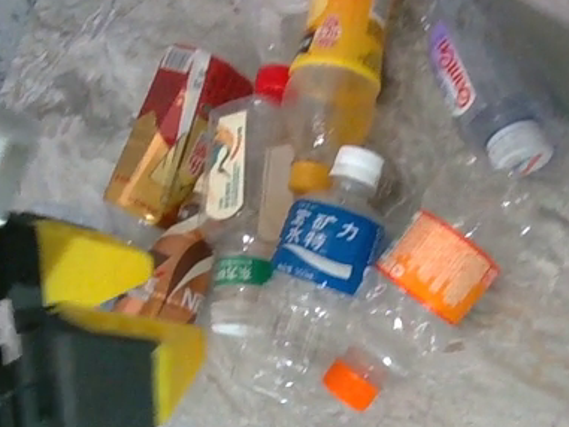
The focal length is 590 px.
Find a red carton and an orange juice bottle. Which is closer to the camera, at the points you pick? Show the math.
Red carton: at (159, 129), depth: about 43.5 cm
Orange juice bottle: at (345, 17), depth: about 38.2 cm
Comparison: 38.2 < 43.5
Answer: orange juice bottle
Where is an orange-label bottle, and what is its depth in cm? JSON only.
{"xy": [435, 267], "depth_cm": 30.2}
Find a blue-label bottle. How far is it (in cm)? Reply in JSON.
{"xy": [330, 248], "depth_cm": 33.4}
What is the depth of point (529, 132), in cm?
31.2
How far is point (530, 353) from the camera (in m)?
0.318
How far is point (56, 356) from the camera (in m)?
0.193
